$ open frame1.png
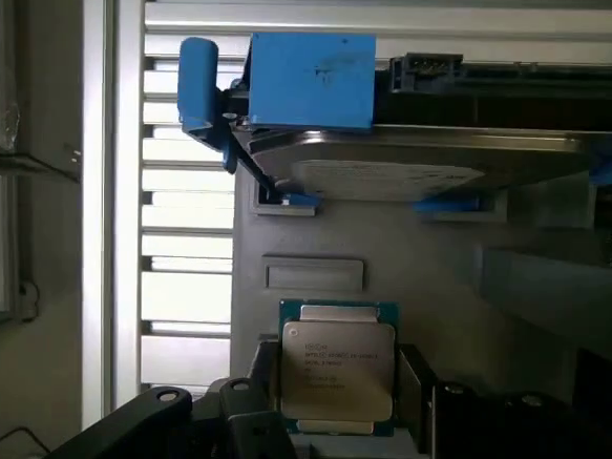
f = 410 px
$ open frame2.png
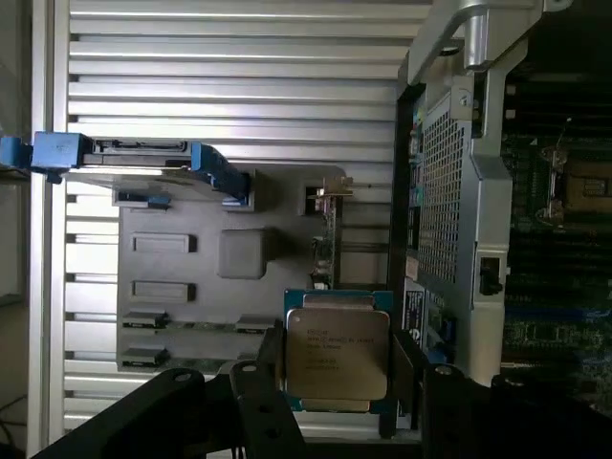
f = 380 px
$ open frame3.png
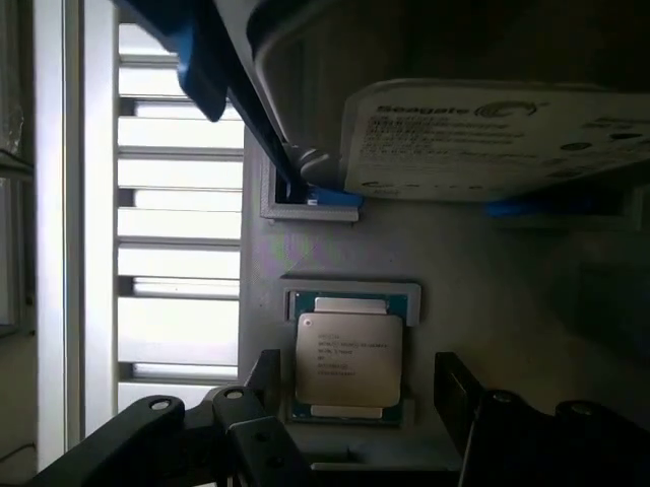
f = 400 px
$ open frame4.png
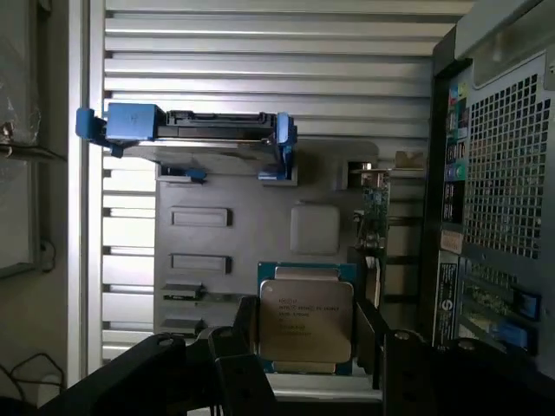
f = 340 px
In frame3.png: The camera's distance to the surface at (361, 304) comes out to 16.1 cm.
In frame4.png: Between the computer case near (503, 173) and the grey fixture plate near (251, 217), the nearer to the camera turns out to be the computer case.
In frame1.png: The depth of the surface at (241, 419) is 8.4 cm.
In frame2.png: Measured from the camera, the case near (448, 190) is 23.9 cm away.
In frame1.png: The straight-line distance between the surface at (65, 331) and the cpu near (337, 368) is 118.5 cm.
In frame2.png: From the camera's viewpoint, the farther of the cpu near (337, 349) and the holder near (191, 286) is the holder.
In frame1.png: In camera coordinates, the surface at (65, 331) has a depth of 109.6 cm.
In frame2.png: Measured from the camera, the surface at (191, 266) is 36.3 cm away.
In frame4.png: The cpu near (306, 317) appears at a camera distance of 13.8 cm.
